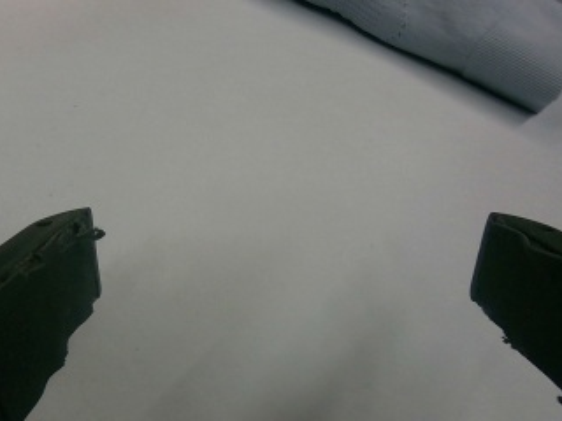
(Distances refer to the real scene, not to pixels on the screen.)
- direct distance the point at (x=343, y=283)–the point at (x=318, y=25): 22 centimetres
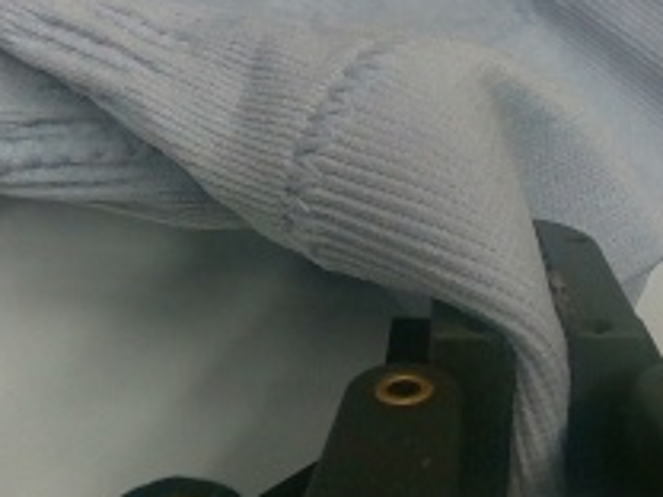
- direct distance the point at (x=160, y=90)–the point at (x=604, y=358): 7 centimetres
